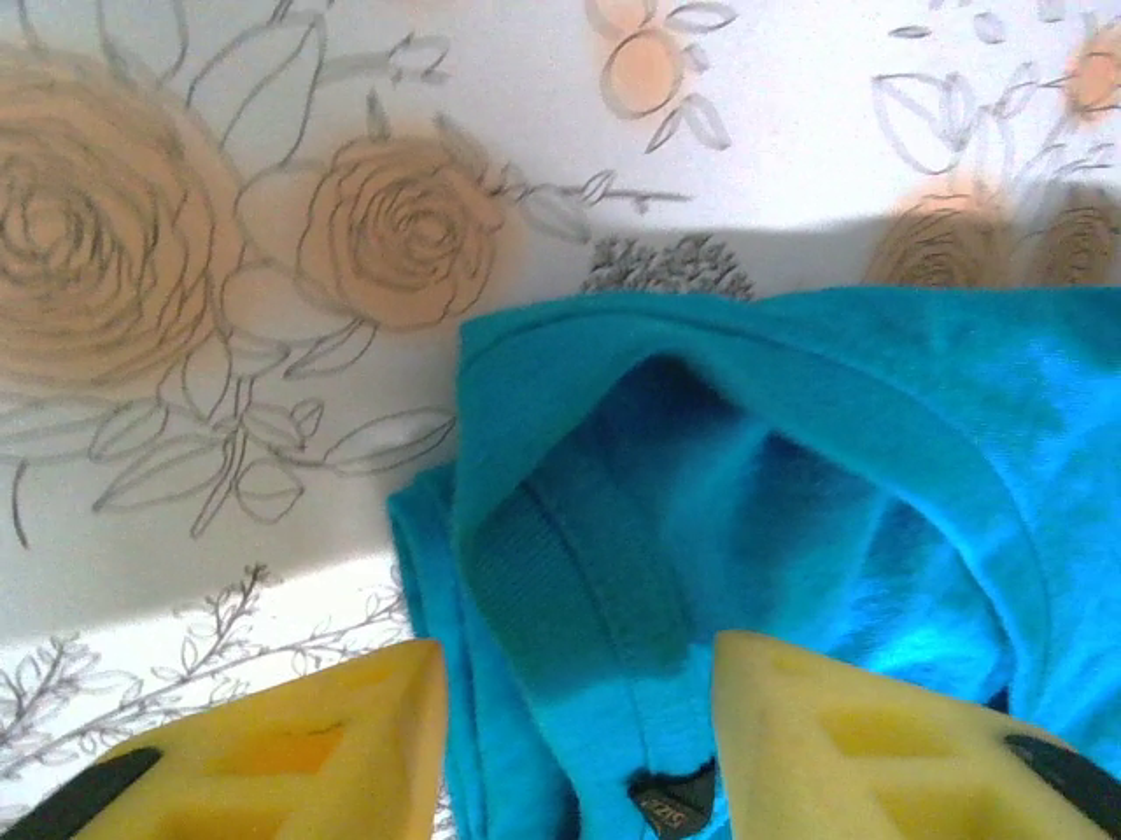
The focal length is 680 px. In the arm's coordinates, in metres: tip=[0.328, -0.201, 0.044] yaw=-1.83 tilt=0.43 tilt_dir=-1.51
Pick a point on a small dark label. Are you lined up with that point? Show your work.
Small dark label: pixel (671, 802)
Spot straight below the gripper: (561, 644)
Gap right in the picture ≈ 0.017 m
Gap up in the picture ≈ -0.033 m
Picture right, in the arm's axes = (cos(yaw), sin(yaw)) = (cos(-1.83), sin(-1.83)) = (-0.256, -0.967)
Picture up, in the arm's axes = (-sin(yaw), cos(yaw)) = (0.967, -0.256)
Move = gap right * picture right + gap up * picture up = 0.017 * (-0.256, -0.967) + (-0.033) * (0.967, -0.256) = (-0.036, -0.008) m
Goal = tip + move = (0.328, -0.201) + (-0.036, -0.008) = (0.292, -0.209) m
Length of the move = sqrt((-0.036)^2 + (-0.008)^2) = 0.037 m
Lined up (within 0.02 m)? 0.037 >= 0.02, so no
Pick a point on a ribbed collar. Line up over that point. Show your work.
Ribbed collar: pixel (561, 580)
Spot straight below the gripper: (561, 644)
Gap right in the picture ≈ 0.001 m
Gap up in the picture ≈ 0.009 m
Picture right, in the arm's axes = (cos(yaw), sin(yaw)) = (cos(-1.83), sin(-1.83)) = (-0.256, -0.967)
Picture up, in the arm's axes = (-sin(yaw), cos(yaw)) = (0.967, -0.256)
Move = gap right * picture right + gap up * picture up = 0.001 * (-0.256, -0.967) + 0.009 * (0.967, -0.256) = (0.008, -0.003) m
Goal = tip + move = (0.328, -0.201) + (0.008, -0.003) = (0.336, -0.204) m
Length of the move = sqrt(0.008^2 + (-0.003)^2) = 0.009 m
Lined up to begin with (within 0.02 m)? 0.009 < 0.02, so yes
